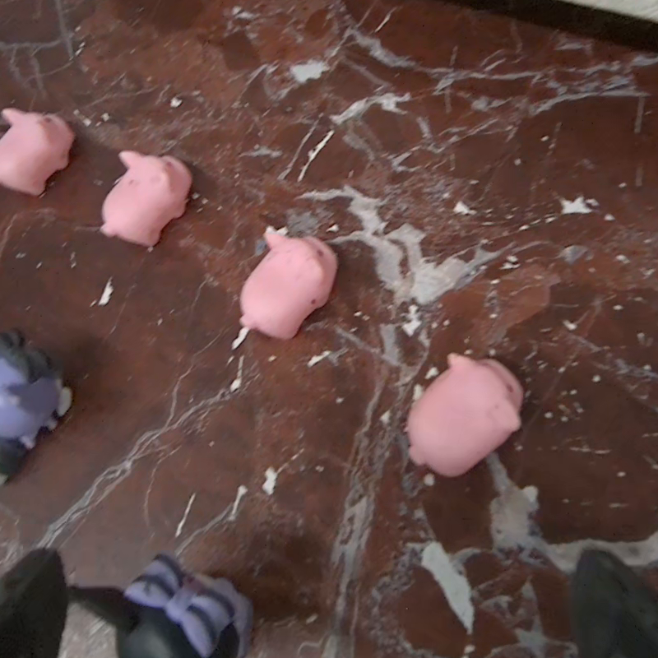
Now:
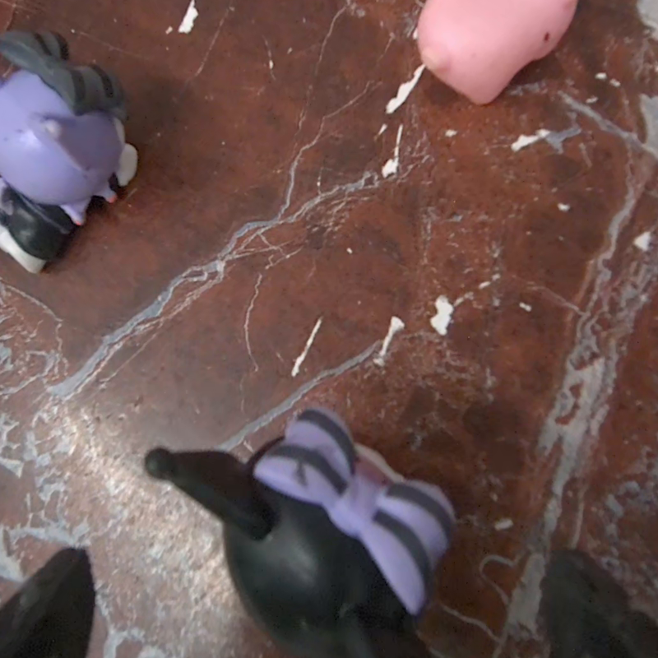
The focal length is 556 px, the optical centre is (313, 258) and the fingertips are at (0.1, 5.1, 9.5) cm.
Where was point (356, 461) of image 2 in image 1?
[186, 579]
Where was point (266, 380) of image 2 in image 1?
[159, 542]
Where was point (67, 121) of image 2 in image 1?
[23, 387]
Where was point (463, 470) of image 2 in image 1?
[286, 586]
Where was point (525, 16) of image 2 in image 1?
[296, 293]
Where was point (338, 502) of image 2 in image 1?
[169, 603]
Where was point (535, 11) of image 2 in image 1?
[302, 289]
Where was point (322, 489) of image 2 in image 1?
[159, 597]
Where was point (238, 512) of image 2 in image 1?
[116, 619]
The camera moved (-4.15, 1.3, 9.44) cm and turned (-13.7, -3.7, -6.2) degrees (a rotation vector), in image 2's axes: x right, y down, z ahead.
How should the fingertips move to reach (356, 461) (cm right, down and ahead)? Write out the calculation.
Same point in image 1: (186, 579)
Lens distortion: small
Without the rotation = (186, 579) rotated by (13.7, 3.7, 6.2) degrees = (210, 406)
Shift in x = 210 − 356 = -146 px
Pixels from centre = 210 − 313 = -103 px
Depth = (focal length × move right − pixels from centre × move ahead) / shift = (556 × (-4.15) − (-103) × 9.44) / (-146) = (-2307.4 − (-972.32)) / (-146) = -1335.08 / (-146) = 9.1 cm
Right of the camera ≈ 0.7 cm
Down from the camera ≈ 3.1 cm
From the fingertips = (right, down, depth) − fingertips = (0.7, 3.1, 9.1) − (0.1, 5.1, 9.5) = (0.6, -2.0, -0.4) cm
If I closed now, would that point be between the fingertips? no
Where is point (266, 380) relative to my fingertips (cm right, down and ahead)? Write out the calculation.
Same point in image 1: (159, 542)
Lens distortion: small
Without the rotation = (159, 542) rotated by (13.7, 3.7, 6.2) degrees = (188, 373)
Shift in x = 188 − 266 = -78 px
Pixels from centre = 188 − 313 = -125 px
Depth = (focal length × move right − pixels from centre × move ahead) / shift = (556 × (-4.15) − (-125) × 9.44) / (-78) = (-2307.4 − (-1180)) / (-78) = -1127.4 / (-78) = 14.5 cm
Right of the camera ≈ -1.2 cm
Down from the camera ≈ 3.0 cm
From the fingertips = (right, down, depth) − fingertips = (-1.2, 3.0, 14.5) − (0.1, 5.1, 9.5) = (-1.3, -2.1, 5.0) cm
If I closed now, would that point be between the fingertips? no
